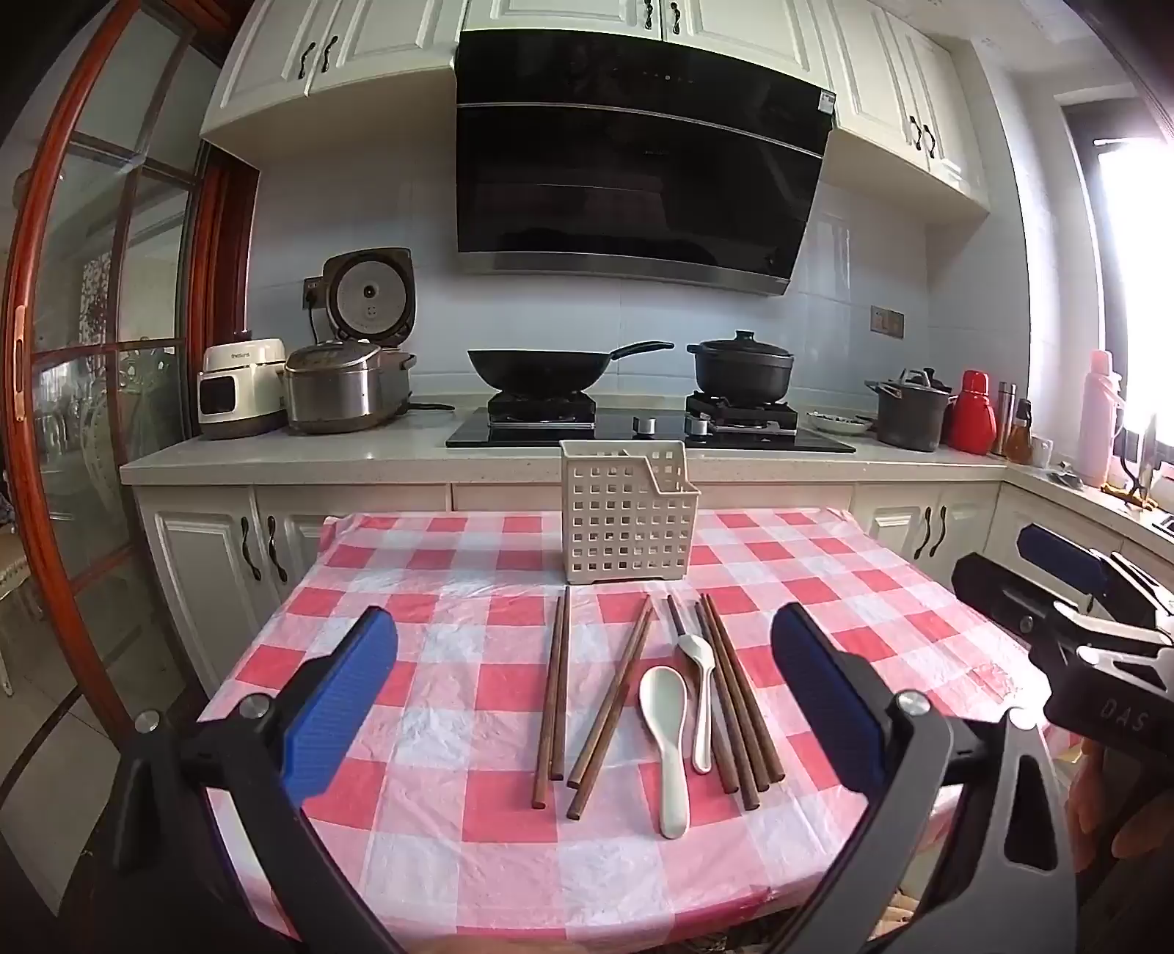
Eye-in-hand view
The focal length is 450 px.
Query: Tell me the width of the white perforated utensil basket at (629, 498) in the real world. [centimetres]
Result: ~14.6cm
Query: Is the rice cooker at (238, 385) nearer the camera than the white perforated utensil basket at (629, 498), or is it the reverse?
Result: the white perforated utensil basket
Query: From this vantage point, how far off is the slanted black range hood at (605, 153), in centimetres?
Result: ~84.1cm
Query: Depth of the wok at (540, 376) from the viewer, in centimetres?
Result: ~85.0cm
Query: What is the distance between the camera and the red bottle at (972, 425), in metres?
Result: ~0.922m
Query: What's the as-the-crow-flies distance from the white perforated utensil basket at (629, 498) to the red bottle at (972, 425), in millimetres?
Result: ~1150mm
